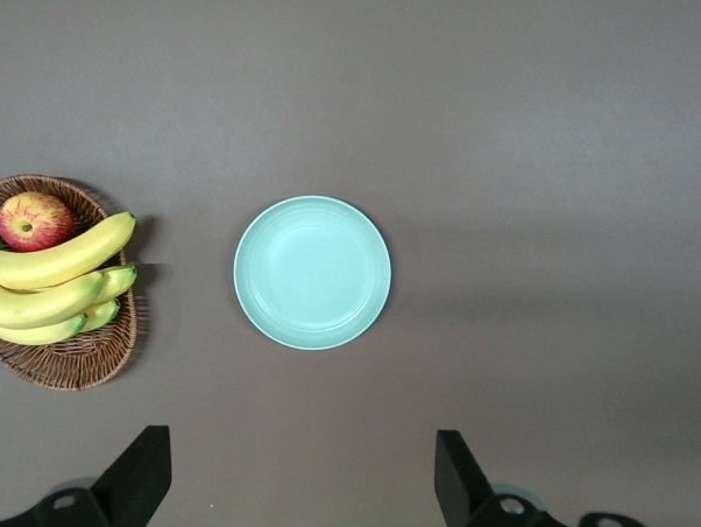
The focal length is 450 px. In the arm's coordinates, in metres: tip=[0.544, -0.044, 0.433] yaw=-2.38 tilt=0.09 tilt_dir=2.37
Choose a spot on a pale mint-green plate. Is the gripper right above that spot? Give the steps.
Pale mint-green plate: at (312, 271)
Where the gripper would land: (323, 273)
Gap right in the picture ≈ -0.013 m
Gap up in the picture ≈ 0.003 m
Picture right, in the arm's axes = (cos(yaw), sin(yaw)) = (cos(-2.38), sin(-2.38)) = (-0.724, -0.690)
Picture up, in the arm's axes = (-sin(yaw), cos(yaw)) = (0.690, -0.724)
Move = gap right × picture right + gap up × picture up = -0.013 × (-0.724, -0.690) + 0.003 × (0.690, -0.724) = (0.011, 0.007) m
Goal = tip + move = (0.544, -0.044) + (0.011, 0.007) = (0.555, -0.037) m
Distance to move = √(0.011² + 0.007²) = 0.013 m
Lined up (within 0.02 m)? 0.013 < 0.02, so yes
